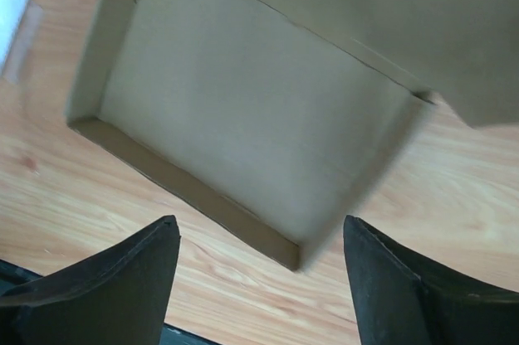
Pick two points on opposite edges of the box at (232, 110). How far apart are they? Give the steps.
Actual size ≈ 21.1 cm
Endpoints: (91, 30), (370, 189)
Size in pixels = √((370 - 91)² + (189 - 30)²) = 321 px
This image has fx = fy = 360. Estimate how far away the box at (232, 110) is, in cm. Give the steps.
Depth = focal length · actual size / size in pixels = 360 · 21.1 / 321 = 23.7 cm
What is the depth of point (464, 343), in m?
0.060
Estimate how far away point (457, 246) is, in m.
0.236
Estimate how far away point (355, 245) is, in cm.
12.9
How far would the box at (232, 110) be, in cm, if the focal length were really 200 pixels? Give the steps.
Depth = focal length · actual size / size in pixels = 200 · 21.1 / 321 = 13.1 cm
